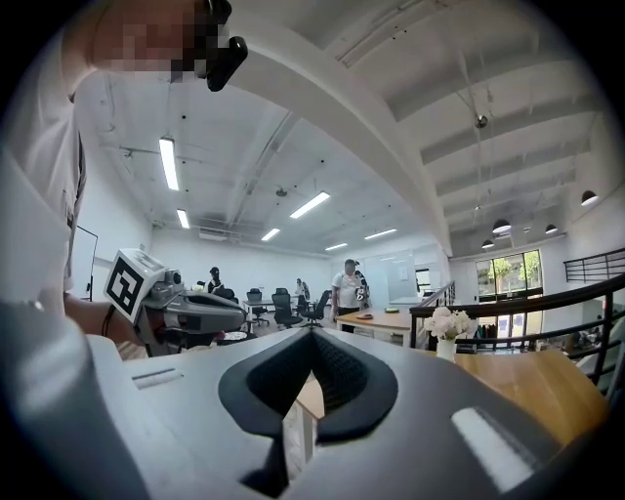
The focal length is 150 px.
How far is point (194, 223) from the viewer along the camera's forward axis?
4279 mm

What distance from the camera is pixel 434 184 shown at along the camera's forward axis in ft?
10.448

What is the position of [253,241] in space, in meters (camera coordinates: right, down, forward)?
(-2.348, -0.468, 5.635)

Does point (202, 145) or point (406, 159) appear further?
point (406, 159)

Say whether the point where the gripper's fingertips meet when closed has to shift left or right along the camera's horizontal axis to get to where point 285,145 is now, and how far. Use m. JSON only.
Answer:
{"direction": "left", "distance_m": 0.487}

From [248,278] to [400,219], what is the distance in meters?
6.475

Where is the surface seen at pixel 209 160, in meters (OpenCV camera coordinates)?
(-2.046, -1.850, 2.297)

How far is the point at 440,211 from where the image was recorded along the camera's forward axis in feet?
13.455

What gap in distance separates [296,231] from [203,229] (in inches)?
150.08

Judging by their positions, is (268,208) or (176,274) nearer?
(176,274)

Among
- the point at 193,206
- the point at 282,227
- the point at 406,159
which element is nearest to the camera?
the point at 406,159

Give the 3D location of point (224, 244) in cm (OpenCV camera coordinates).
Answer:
(-335.7, -33.6, 512.6)

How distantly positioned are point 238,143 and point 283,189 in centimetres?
118.2

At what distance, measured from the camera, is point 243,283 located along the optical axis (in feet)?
17.207

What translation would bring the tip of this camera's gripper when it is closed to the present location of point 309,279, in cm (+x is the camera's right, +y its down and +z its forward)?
(-14.2, 117.4, 665.9)

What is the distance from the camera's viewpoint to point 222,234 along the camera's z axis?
4.726 metres

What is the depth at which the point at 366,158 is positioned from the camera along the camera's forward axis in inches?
40.26

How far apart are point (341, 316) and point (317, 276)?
5.066 metres

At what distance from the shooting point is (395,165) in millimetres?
1069

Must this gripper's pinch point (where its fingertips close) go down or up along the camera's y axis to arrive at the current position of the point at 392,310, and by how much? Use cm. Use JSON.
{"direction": "down", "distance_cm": 80.2}

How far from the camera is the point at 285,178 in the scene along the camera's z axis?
3273mm

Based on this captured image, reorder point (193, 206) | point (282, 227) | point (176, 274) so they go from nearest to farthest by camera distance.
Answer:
point (176, 274) < point (193, 206) < point (282, 227)

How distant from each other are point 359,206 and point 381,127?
9.265 feet

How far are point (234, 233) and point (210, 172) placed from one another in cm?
271.7

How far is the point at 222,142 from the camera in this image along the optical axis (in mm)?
1977

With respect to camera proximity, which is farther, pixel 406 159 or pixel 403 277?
pixel 403 277

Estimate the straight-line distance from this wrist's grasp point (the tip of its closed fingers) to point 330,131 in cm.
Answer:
111.1
